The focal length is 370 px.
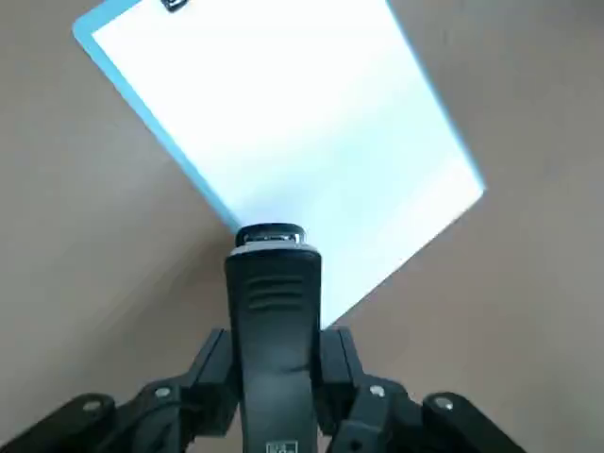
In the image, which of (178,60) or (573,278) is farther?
(573,278)

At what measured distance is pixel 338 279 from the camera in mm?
334

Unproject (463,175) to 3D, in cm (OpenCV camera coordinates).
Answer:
(15.6, -5.4, 35.6)

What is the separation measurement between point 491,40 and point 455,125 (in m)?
0.09

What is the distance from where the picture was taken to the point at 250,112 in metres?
0.29

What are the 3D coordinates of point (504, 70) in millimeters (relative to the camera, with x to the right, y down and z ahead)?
(192, -155, 349)

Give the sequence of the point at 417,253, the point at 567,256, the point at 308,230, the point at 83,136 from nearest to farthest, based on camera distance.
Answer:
the point at 83,136, the point at 308,230, the point at 417,253, the point at 567,256

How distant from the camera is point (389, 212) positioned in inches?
13.34

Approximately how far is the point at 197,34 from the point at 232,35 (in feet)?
0.08

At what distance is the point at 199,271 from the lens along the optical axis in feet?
0.98

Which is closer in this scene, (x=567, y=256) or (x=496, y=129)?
(x=496, y=129)

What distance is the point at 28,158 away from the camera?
0.25 metres

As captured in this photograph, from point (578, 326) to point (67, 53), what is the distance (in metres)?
0.58

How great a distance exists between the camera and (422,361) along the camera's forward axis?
0.38 meters

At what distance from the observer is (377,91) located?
316 mm

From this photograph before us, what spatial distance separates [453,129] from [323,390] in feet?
1.00

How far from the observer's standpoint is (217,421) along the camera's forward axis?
0.11 meters

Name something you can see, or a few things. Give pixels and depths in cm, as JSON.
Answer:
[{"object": "paper", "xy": [283, 114], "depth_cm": 29.6}, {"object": "stapler", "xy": [275, 330], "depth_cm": 11.9}]
